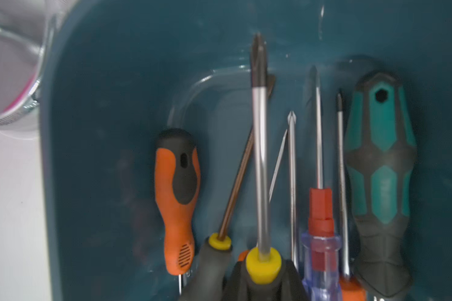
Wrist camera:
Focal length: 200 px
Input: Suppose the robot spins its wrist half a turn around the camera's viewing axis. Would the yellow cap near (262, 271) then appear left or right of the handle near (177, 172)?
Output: Left
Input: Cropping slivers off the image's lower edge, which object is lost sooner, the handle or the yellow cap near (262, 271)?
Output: The yellow cap
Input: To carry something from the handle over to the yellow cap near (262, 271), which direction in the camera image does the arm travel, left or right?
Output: Right
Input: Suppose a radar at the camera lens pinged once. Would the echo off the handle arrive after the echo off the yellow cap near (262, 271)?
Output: Yes
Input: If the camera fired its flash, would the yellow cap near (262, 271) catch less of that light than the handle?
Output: No
